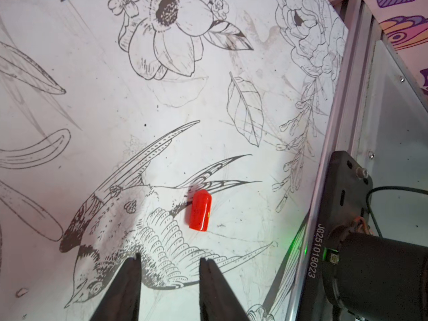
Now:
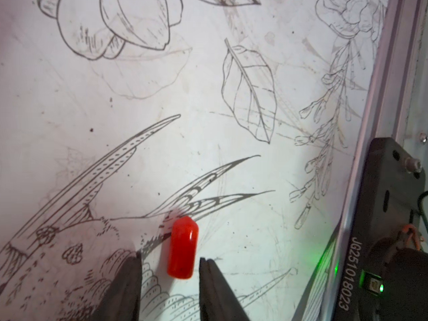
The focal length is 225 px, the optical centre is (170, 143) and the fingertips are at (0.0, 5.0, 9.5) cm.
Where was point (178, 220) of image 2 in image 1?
[196, 193]
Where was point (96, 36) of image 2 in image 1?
[150, 65]
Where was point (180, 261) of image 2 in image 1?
[198, 221]
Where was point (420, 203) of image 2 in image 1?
[368, 198]
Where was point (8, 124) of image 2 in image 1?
[97, 116]
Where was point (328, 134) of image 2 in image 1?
[300, 145]
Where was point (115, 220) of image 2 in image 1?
[157, 187]
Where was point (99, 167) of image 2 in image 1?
[148, 150]
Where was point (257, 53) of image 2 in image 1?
[251, 83]
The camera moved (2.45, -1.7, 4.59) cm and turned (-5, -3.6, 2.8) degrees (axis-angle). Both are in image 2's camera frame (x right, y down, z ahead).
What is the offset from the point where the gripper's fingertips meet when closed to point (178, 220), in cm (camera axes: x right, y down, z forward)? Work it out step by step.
In image 1: (196, 193)
Lens distortion: small
Without the rotation = (196, 193) rotated by (5, 3.6, -2.8) degrees = (212, 171)
Disparity in y = 171 - 220 = -49 px
Pixels from centre = 171 - 143 = 28 px
Depth = (focal length * move down - pixels from centre * move ahead) / disparity = (225 * (-1.7) - 28 * 4.59) / (-49) = (-382.5 - 128.52) / (-49) = -511.02 / (-49) = 10.4 cm
Right of the camera ≈ 0.3 cm
Down from the camera ≈ 3.4 cm
Offset = (right, down, depth) - fingertips = (0.3, 3.4, 10.4) - (0.0, 5.0, 9.5) = (0.3, -1.6, 0.9) cm
Would closing now pinch that exact spot? no
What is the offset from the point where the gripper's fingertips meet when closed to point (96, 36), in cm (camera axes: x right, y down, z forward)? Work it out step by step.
In image 1: (150, 65)
Lens distortion: small
Without the rotation = (150, 65) rotated by (5, 3.6, -2.8) degrees = (159, 43)
Disparity in x = 159 - 96 = 63 px
Pixels from centre = 159 - 170 = -11 px
Depth = (focal length * move right - pixels from centre * move ahead) / disparity = (225 * 2.45 - (-11) * 4.59) / 63 = (551.25 - (-50.49)) / 63 = 601.74 / 63 = 9.6 cm
Right of the camera ≈ -3.1 cm
Down from the camera ≈ -4.3 cm
Offset = (right, down, depth) - fingertips = (-3.1, -4.3, 9.6) - (0.0, 5.0, 9.5) = (-3.1, -9.3, 0.1) cm
Would closing now pinch that exact spot? no
